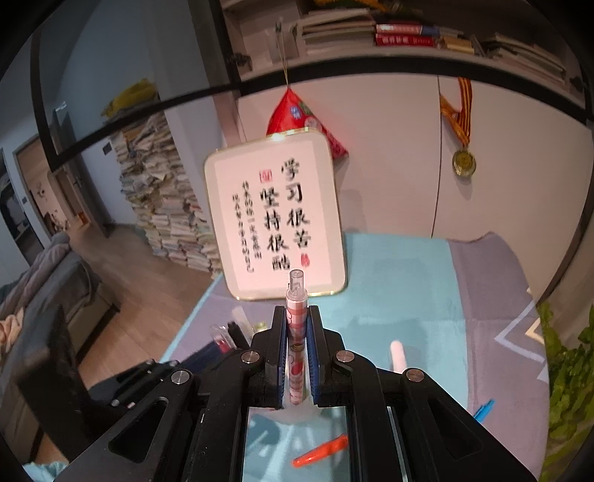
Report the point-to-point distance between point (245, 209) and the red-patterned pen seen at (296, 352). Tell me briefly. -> Looks like 251 millimetres.
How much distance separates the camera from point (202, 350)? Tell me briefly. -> 158 millimetres.
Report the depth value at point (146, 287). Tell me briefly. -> Approximately 1289 millimetres.
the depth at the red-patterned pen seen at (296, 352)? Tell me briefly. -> Close to 114 millimetres.
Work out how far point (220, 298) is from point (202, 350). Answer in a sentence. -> It comes to 227 millimetres.
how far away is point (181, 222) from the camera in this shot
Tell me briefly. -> Looks like 1078 millimetres.
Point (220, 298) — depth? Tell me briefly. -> Around 377 millimetres.
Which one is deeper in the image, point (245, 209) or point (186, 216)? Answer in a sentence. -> It's point (186, 216).
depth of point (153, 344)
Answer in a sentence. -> It's roughly 934 millimetres from the lens.
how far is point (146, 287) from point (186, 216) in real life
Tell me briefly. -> ~668 millimetres
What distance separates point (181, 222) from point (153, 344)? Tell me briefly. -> approx 657 millimetres
